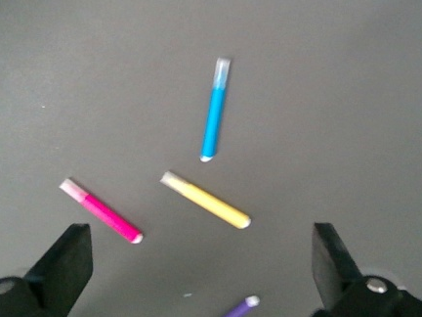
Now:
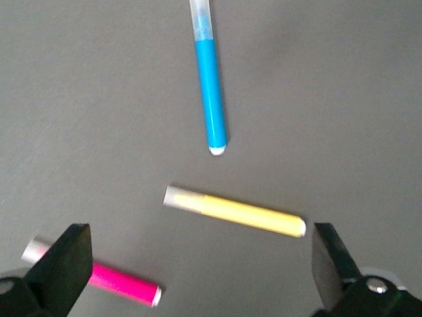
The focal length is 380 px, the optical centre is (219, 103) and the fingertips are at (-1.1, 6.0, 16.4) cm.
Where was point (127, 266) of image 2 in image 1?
[123, 213]
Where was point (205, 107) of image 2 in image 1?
[206, 129]
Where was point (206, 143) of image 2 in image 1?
[199, 152]
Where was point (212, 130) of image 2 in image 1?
[205, 145]
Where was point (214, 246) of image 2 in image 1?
[185, 217]
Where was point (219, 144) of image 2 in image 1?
[208, 154]
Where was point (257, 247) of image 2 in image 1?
[213, 226]
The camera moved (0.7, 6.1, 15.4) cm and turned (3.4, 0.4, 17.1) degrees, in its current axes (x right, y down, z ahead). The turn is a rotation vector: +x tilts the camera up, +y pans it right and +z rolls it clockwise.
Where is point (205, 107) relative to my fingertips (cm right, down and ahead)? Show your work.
Match in image 1: (206, 129)
Lens distortion: small
With the camera's turn undone = (206, 129) rotated by (-3.4, -0.4, -17.1) degrees = (215, 155)
Disparity in y = 155 - 107 = 48 px
Pixels from centre = 155 - 103 = 52 px
Depth = (focal length · move down - pixels from centre · move ahead) / disparity = (380 · 6.1 - 52 · 15.4) / 48 = (2318 - 800.8) / 48 = 1517.2 / 48 = 31.6 cm
Right of the camera = (x - centre x) · depth / focal length = (205 - 219) · 31.6 / 380 = -1.2 cm
Down from the camera = (y - centre y) · depth / focal length = (107 - 103) · 31.6 / 380 = 0.3 cm
From the fingertips = (right, down, depth) - fingertips = (-1.2, 0.3, 31.6) - (-1.1, 6.0, 16.4) = (-0.1, -5.7, 15.2) cm
Would the fingertips close on that exact spot? no
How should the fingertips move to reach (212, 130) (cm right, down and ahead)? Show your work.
Match in image 1: (205, 145)
Lens distortion: small
With the camera's turn undone = (205, 145) rotated by (-3.4, -0.4, -17.1) degrees = (219, 170)
Disparity in y = 170 - 130 = 40 px
Pixels from centre = 170 - 103 = 67 px
Depth = (focal length · move down - pixels from centre · move ahead) / disparity = (380 · 6.1 - 67 · 15.4) / 40 = (2318 - 1031.8) / 40 = 1286.2 / 40 = 32.2 cm
Right of the camera = (x - centre x) · depth / focal length = (212 - 219) · 32.2 / 380 = -0.6 cm
Down from the camera = (y - centre y) · depth / focal length = (130 - 103) · 32.2 / 380 = 2.3 cm
From the fingertips = (right, down, depth) - fingertips = (-0.6, 2.3, 32.2) - (-1.1, 6.0, 16.4) = (0.5, -3.7, 15.8) cm
Would the fingertips close on that exact spot? no
